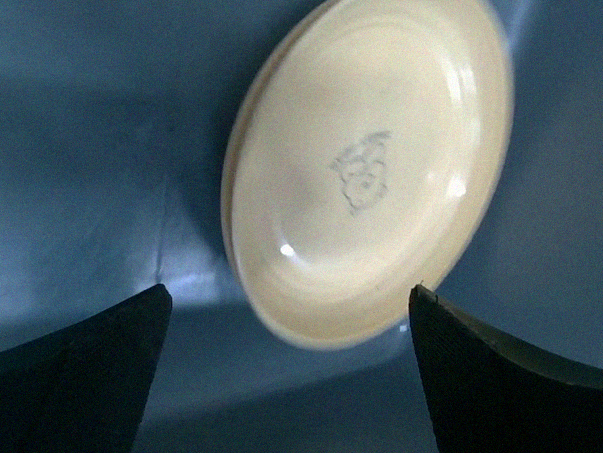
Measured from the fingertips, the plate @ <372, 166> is 117 millimeters away.
